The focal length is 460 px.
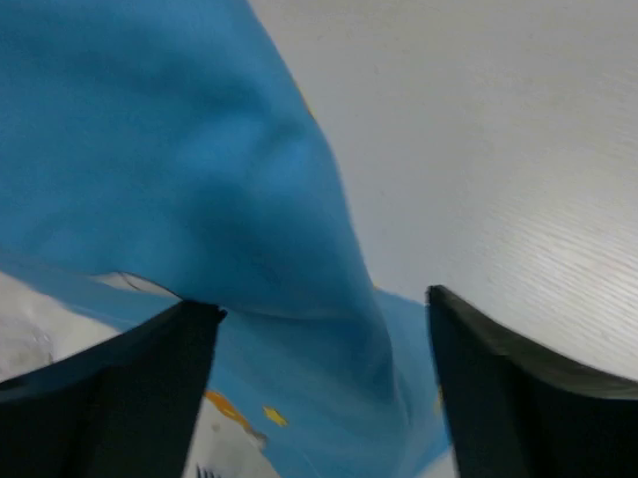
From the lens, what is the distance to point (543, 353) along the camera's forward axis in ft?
0.331

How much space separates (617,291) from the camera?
224 millimetres

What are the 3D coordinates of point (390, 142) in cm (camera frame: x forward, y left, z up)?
(28.1, -4.4, 5.9)

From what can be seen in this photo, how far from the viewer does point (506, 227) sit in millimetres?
248

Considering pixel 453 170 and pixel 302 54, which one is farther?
pixel 302 54

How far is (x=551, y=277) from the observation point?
0.236 metres

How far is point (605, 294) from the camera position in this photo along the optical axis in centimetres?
22.6

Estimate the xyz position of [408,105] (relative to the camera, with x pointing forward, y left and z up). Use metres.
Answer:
(0.282, -0.055, 0.083)

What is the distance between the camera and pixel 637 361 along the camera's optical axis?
0.216 m

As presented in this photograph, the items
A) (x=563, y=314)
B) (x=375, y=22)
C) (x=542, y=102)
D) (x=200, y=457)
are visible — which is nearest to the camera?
(x=200, y=457)

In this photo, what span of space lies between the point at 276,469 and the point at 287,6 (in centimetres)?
30.4

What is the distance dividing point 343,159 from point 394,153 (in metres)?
0.033

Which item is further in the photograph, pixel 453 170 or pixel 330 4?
pixel 330 4

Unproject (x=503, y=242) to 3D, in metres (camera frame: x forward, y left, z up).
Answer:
(0.247, -0.101, -0.002)

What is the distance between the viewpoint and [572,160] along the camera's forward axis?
9.59 inches

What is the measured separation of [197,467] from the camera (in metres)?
0.069

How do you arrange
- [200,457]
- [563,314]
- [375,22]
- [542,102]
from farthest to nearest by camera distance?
[375,22], [542,102], [563,314], [200,457]

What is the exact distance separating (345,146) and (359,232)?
57mm

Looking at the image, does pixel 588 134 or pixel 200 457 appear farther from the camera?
pixel 588 134

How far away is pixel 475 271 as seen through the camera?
0.249 metres

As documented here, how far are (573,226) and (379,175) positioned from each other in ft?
0.368

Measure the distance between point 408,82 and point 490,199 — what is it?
0.301 ft
